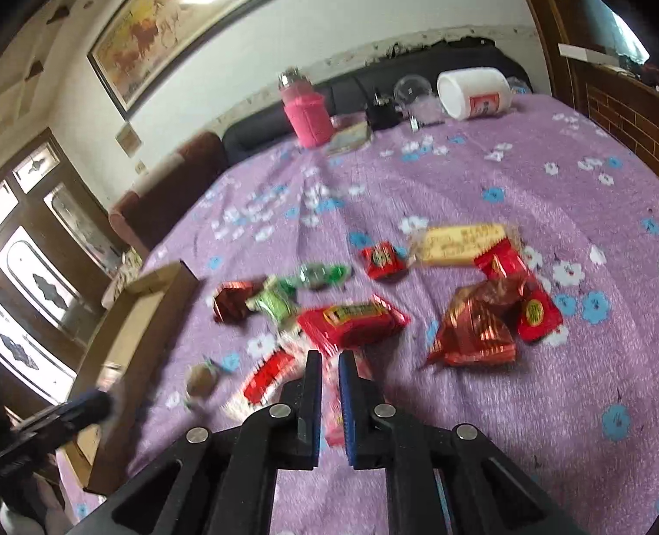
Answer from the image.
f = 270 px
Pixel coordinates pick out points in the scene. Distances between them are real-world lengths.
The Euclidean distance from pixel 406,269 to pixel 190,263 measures 32.5cm.
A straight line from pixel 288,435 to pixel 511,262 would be 15.2cm long.
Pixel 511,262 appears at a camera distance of 13.6cm.
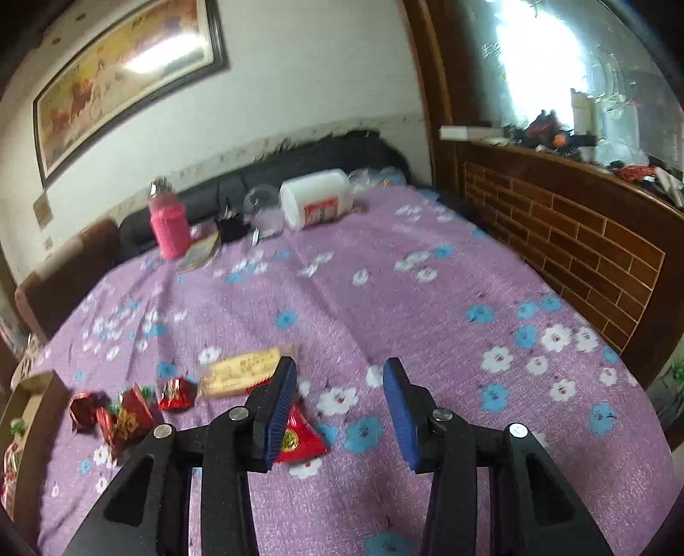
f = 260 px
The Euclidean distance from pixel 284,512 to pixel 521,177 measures 98.7cm.
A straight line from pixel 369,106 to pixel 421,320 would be 164.8cm long.
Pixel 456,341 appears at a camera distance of 19.0cm.
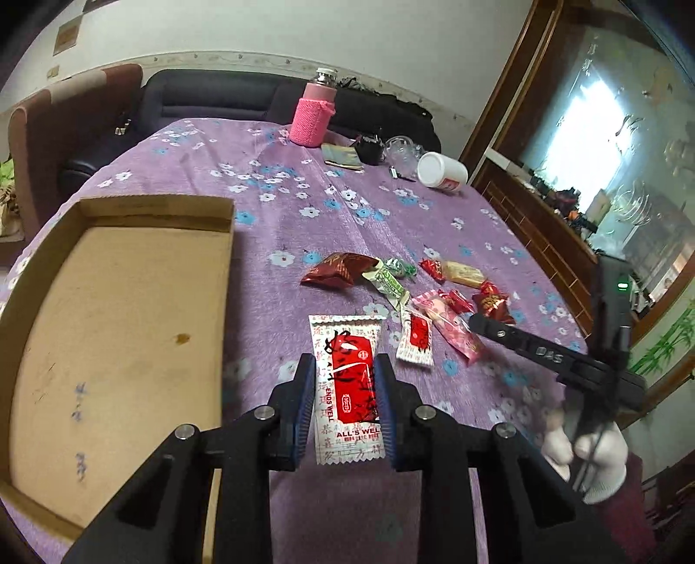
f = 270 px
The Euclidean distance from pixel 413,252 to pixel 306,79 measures 149.4cm.
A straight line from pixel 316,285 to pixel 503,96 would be 182.4cm long.
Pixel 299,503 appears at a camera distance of 12.4cm.
